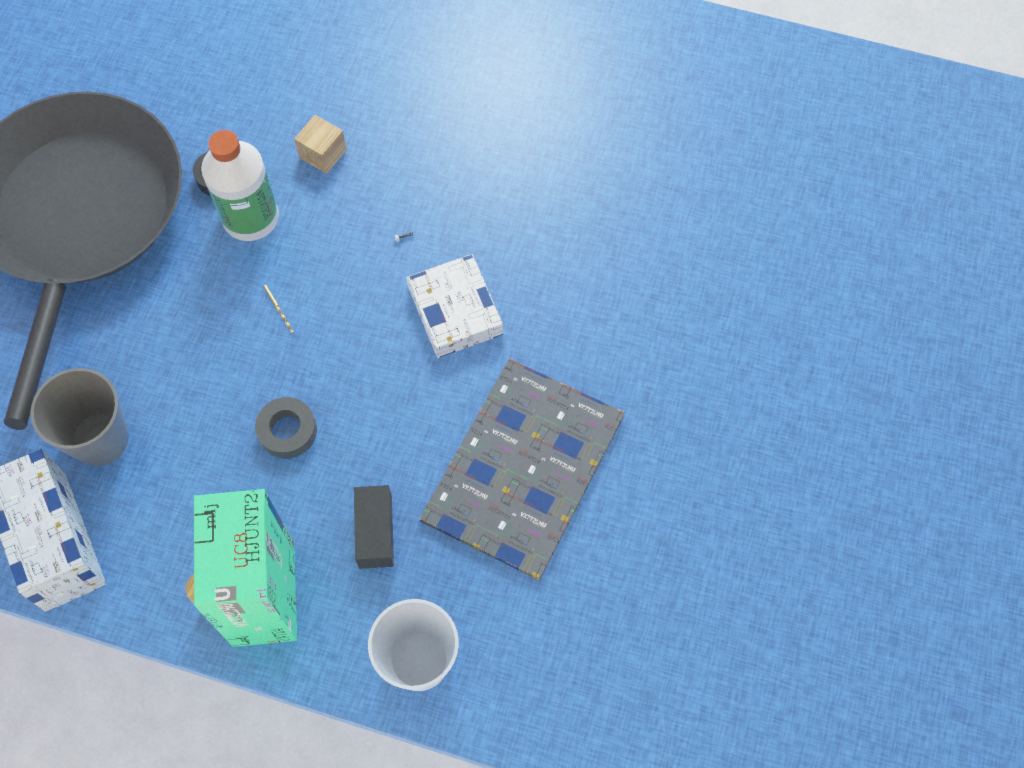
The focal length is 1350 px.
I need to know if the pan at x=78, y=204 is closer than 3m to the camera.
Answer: Yes
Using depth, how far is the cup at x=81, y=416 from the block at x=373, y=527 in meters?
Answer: 0.33m
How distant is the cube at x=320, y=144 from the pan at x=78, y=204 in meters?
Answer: 0.28m
